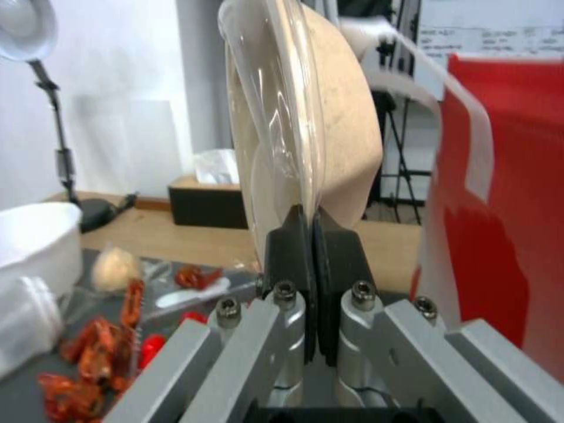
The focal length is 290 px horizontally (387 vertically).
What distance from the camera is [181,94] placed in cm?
82.2

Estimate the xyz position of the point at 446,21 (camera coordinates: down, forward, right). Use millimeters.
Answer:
(-1030, 2021, 1183)

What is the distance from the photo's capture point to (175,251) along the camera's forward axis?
593mm

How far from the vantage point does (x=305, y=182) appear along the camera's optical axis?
133 millimetres

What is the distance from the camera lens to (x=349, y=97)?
0.154m

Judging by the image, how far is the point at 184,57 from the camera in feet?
2.681

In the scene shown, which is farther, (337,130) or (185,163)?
(185,163)

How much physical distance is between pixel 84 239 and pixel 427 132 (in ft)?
8.535

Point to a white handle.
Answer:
[480, 130]

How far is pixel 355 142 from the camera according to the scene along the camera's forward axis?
153 millimetres

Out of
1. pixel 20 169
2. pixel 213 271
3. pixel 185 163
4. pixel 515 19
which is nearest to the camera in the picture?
pixel 213 271

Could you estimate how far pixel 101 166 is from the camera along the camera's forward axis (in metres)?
0.810

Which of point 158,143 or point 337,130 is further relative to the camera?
point 158,143

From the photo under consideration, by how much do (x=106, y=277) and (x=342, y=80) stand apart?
0.481m

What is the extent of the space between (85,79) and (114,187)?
8.77 inches

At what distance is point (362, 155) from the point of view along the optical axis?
15.5 centimetres

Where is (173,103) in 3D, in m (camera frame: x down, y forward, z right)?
(-0.228, 0.791, -0.301)

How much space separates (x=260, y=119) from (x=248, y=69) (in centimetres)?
2.2
